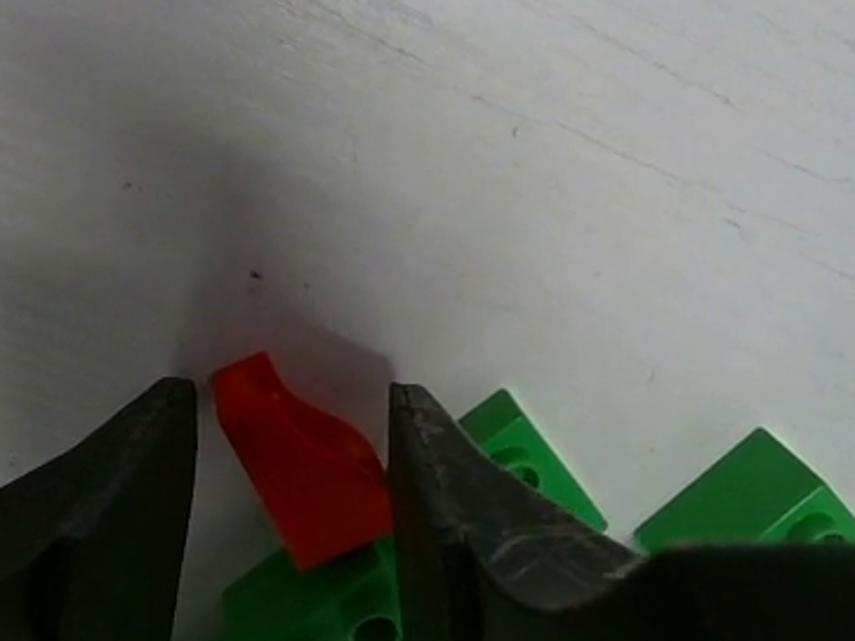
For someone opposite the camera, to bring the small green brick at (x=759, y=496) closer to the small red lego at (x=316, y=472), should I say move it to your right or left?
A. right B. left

A

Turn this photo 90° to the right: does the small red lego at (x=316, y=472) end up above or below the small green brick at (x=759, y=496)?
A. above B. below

A

